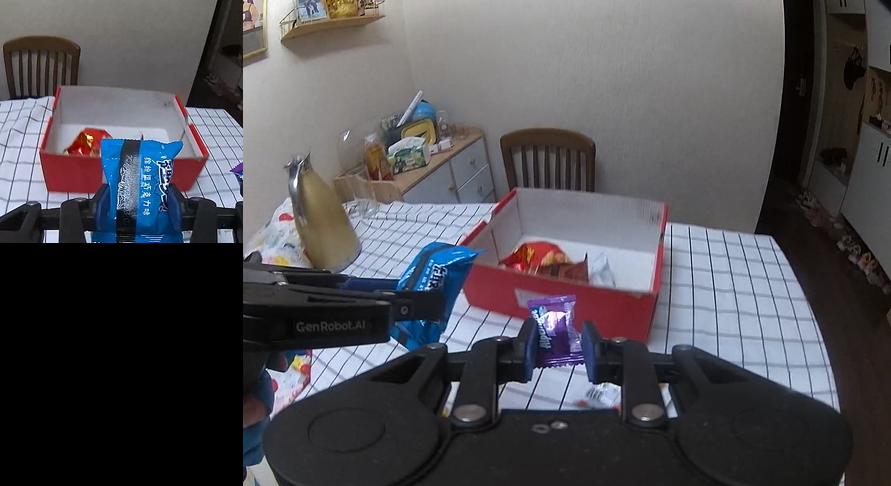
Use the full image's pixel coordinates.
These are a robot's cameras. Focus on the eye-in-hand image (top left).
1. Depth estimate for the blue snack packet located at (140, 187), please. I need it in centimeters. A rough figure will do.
14 cm
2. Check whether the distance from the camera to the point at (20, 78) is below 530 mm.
Nope
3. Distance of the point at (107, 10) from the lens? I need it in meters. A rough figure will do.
1.06 m
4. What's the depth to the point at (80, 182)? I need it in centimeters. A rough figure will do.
36 cm
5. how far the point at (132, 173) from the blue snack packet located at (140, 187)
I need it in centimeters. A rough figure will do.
1 cm
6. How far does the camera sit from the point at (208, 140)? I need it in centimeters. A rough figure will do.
56 cm
